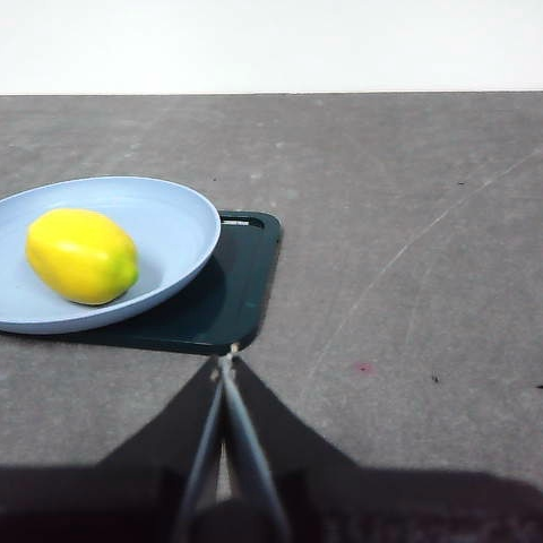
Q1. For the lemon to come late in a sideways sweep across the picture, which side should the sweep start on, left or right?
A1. right

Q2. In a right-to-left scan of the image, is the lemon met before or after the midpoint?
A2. after

